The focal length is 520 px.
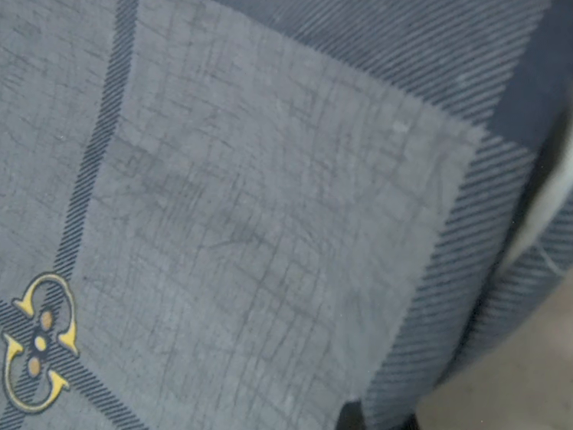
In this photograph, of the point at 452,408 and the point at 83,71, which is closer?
the point at 452,408

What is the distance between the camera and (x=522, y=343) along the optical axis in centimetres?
10.8

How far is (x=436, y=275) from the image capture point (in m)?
0.086

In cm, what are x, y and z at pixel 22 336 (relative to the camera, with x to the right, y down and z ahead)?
(-8.1, 3.4, 18.5)

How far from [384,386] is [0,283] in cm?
14.4

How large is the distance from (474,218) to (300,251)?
4.1cm

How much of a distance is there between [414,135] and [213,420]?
86 mm

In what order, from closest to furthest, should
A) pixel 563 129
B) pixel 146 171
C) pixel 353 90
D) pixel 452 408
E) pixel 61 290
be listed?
pixel 563 129 → pixel 353 90 → pixel 452 408 → pixel 146 171 → pixel 61 290

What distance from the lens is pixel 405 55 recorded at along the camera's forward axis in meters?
0.085

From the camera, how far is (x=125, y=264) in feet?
0.497

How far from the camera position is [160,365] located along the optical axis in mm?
146

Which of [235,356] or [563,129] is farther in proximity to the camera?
[235,356]

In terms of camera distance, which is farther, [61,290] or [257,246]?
[61,290]

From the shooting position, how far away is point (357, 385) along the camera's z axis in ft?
0.331

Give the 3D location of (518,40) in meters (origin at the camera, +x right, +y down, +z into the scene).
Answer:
(0.036, -0.025, 0.072)

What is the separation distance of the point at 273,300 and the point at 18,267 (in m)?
0.103

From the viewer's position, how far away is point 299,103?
0.340 feet

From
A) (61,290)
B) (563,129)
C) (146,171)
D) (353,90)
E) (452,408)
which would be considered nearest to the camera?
(563,129)

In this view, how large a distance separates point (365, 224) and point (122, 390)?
9.4 centimetres

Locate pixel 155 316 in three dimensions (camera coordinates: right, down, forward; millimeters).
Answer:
(-32, 23, 146)

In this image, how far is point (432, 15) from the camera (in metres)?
0.081

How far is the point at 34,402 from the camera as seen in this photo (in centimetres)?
18.5

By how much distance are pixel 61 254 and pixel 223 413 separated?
70mm
